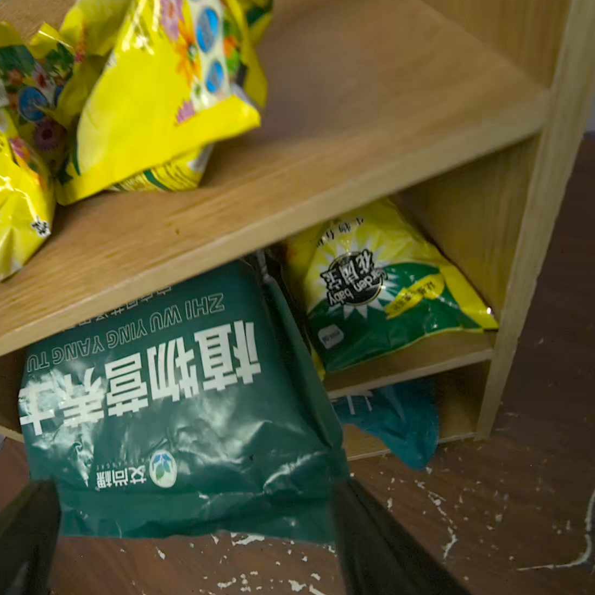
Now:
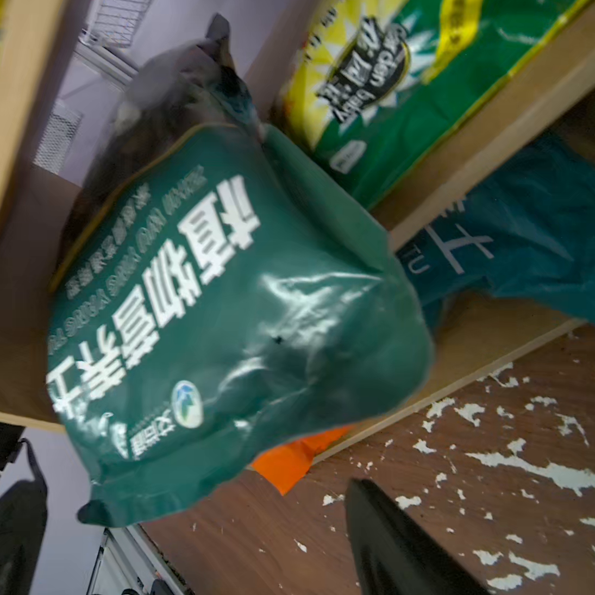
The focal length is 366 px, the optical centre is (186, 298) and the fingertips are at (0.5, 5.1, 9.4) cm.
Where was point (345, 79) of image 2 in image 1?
[340, 274]
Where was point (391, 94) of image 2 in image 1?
[365, 305]
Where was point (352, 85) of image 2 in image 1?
[343, 282]
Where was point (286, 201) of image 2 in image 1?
[282, 365]
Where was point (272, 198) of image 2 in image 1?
[273, 357]
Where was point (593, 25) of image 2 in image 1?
[469, 340]
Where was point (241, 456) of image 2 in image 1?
[195, 519]
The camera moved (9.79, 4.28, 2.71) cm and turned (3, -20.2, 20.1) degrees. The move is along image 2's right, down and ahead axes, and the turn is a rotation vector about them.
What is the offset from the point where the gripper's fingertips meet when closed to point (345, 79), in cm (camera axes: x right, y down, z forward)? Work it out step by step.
In image 1: (340, 274)
Lens distortion: small
With the camera's turn undone = (340, 274) rotated by (-3, 20.2, -20.1) degrees = (502, 199)
Parallax in x = 502 - 345 = 157 px
Pixels from centre = 502 - 186 = 316 px
Depth = (focal length * move right - pixels from centre * move ahead) / parallax = (366 * 9.79 - 316 * 2.71) / 157 = (3583.14 - 856.36) / 157 = 2726.78 / 157 = 17.4 cm
Right of the camera: about 7.5 cm
Down from the camera: about -9.8 cm
From the fingertips = (right, down, depth) - fingertips = (7.5, -9.8, 17.4) - (0.5, 5.1, 9.4) = (7.0, -14.9, 8.0) cm
Would the fingertips close on that exact spot? no
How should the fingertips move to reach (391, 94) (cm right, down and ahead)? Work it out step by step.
In image 1: (365, 305)
Lens distortion: small
With the camera's turn undone = (365, 305) rotated by (-3, 20.2, -20.1) degrees = (556, 222)
Parallax in x = 556 - 391 = 165 px
Pixels from centre = 556 - 186 = 370 px
Depth = (focal length * move right - pixels from centre * move ahead) / parallax = (366 * 9.79 - 370 * 2.71) / 165 = (3583.14 - 1002.7) / 165 = 2580.44 / 165 = 15.6 cm
Right of the camera: about 8.7 cm
Down from the camera: about -8.1 cm
From the fingertips = (right, down, depth) - fingertips = (8.7, -8.1, 15.6) - (0.5, 5.1, 9.4) = (8.2, -13.2, 6.2) cm
Would the fingertips close on that exact spot? no
